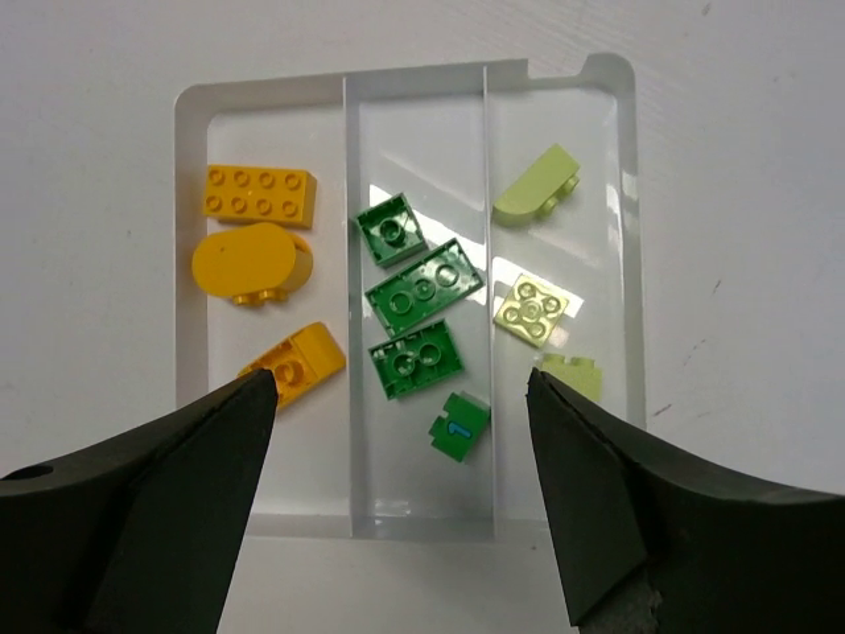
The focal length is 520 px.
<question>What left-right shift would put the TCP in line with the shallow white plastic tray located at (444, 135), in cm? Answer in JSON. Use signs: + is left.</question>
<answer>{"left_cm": -1.8}</answer>
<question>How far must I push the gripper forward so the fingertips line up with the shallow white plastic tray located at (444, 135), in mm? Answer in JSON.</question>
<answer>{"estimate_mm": 209}</answer>
